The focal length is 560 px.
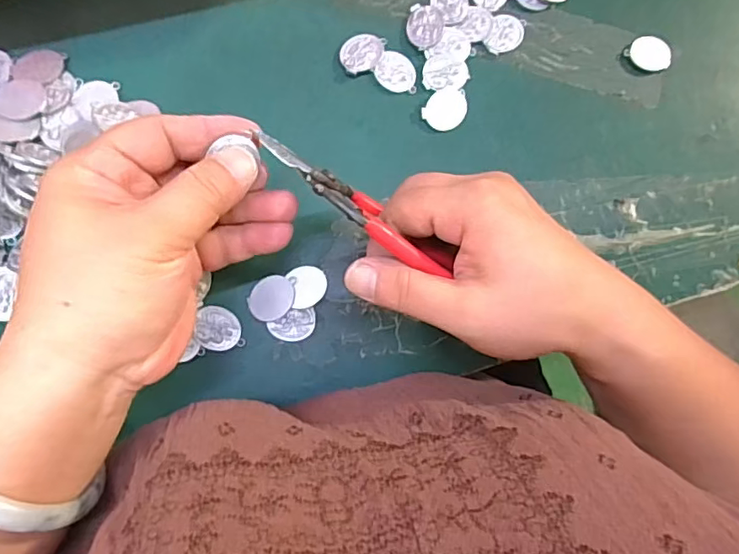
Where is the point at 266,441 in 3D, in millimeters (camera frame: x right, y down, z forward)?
(-40, 63, 216)

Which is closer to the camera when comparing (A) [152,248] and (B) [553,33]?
(A) [152,248]

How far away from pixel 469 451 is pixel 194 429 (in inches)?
4.12

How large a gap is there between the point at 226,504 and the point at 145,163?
0.128 meters

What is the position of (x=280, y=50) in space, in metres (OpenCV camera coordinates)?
(-0.049, -0.125, 0.310)

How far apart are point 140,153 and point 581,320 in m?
0.182

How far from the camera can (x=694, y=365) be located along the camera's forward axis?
237 millimetres

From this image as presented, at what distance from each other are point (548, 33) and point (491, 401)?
22.2cm

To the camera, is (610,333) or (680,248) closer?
(610,333)

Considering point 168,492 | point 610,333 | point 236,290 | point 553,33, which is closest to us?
point 168,492

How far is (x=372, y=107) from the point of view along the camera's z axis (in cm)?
31.3

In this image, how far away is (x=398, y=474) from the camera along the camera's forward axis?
0.197 meters

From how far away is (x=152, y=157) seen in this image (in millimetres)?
216

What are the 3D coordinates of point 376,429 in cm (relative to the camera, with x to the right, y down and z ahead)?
(0.3, 6.5, 23.8)

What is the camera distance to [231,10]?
31.1 cm

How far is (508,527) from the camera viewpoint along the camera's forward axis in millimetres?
170

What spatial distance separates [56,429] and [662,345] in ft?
0.761

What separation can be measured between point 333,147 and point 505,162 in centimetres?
9.8

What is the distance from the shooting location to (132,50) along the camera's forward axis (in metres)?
0.305

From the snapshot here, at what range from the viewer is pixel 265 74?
12.10 inches

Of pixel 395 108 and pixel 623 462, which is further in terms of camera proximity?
pixel 395 108

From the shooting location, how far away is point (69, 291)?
0.180 meters

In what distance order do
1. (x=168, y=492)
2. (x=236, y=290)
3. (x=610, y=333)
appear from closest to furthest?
(x=168, y=492)
(x=610, y=333)
(x=236, y=290)
